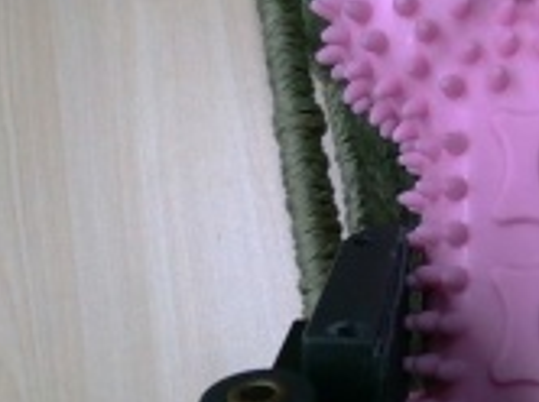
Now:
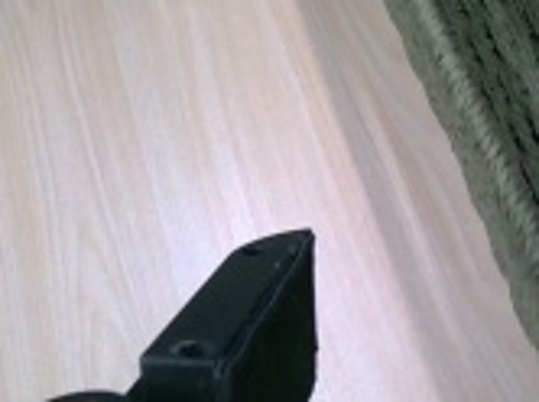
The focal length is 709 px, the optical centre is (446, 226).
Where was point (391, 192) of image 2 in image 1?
hidden
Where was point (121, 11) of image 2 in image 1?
[67, 8]
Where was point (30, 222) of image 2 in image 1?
out of view
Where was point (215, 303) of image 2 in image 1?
on the gripper
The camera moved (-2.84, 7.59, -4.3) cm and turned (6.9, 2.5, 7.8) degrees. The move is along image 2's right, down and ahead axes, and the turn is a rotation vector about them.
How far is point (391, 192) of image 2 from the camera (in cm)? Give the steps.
Match in image 1: hidden, so can't triangulate
Estimated depth ~ 30.4 cm
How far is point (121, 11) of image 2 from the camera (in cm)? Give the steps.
Match in image 1: (67, 8)
Lens distortion: small
Without the rotation = (67, 8) rotated by (-6.9, -2.5, -7.8) degrees = (16, 149)
Shift in y = 149 - 11 = 138 px
Pixels from centre = 149 - 226 = -77 px
Depth = (focal length * move down - pixels from centre * move ahead) / shift = (709 * 7.59 - (-77) * (-4.3)) / 138 = (5381.31 - 331.1) / 138 = 5050.21 / 138 = 36.6 cm
